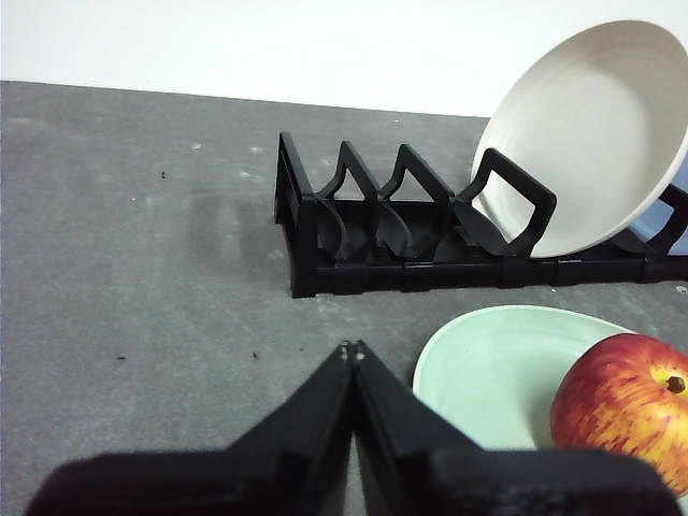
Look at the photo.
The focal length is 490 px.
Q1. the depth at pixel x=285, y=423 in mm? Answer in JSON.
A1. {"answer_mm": 87}

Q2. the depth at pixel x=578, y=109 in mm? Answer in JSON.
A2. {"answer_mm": 421}

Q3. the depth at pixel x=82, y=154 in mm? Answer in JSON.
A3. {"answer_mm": 483}

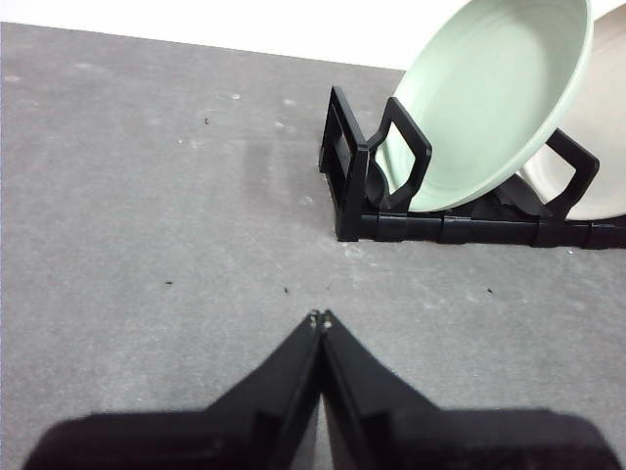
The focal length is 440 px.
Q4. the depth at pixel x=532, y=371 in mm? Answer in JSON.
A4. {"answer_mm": 261}

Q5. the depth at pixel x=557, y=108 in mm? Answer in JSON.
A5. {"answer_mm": 266}

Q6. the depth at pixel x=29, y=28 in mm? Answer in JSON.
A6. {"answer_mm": 616}

